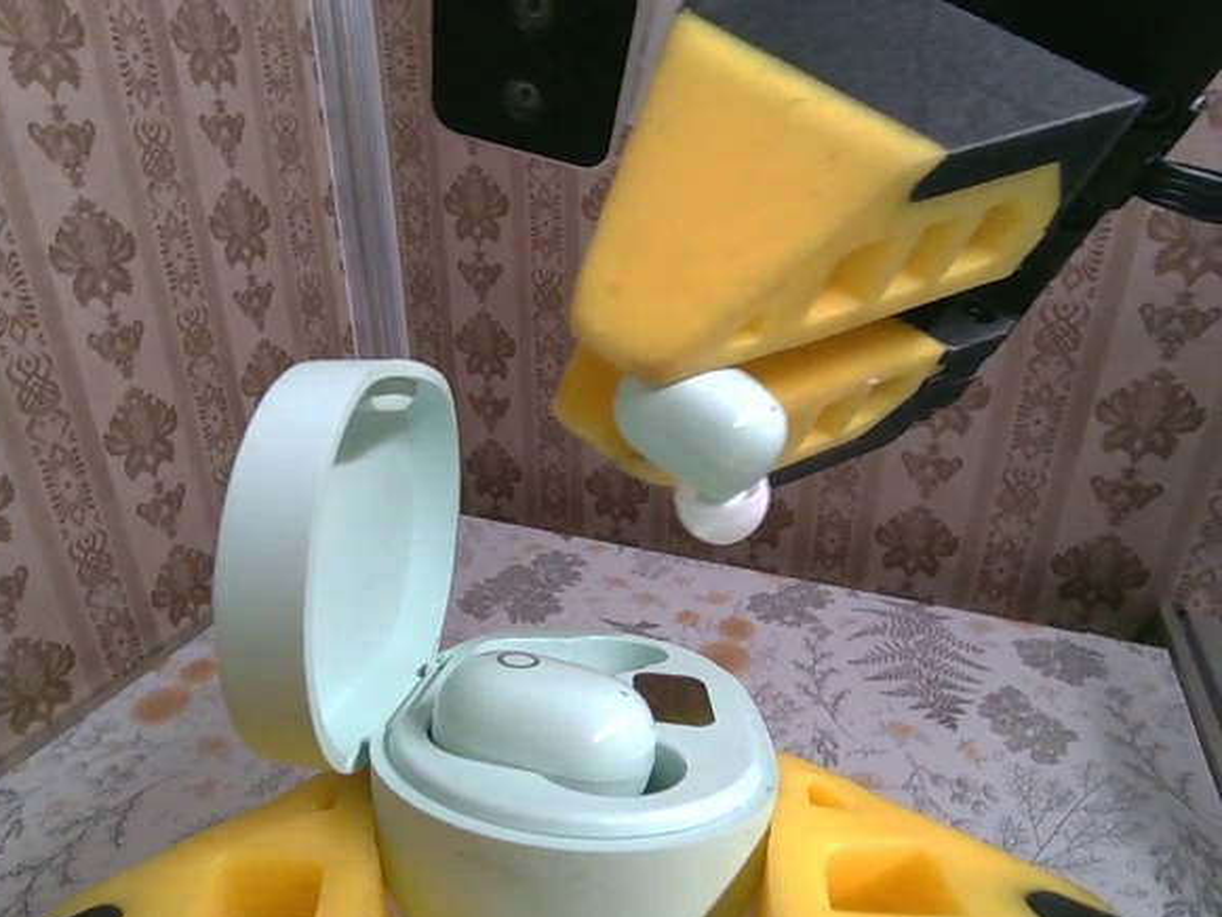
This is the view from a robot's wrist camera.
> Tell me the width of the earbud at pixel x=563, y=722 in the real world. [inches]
0.4 inches
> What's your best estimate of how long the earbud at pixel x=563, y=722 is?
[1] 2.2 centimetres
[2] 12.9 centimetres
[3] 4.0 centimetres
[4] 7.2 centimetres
1
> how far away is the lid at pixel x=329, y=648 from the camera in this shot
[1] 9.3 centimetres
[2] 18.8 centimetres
1
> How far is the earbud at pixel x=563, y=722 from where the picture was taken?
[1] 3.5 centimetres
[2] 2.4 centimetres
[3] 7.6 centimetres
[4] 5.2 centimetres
3
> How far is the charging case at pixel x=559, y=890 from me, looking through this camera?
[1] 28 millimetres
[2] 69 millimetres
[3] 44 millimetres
2
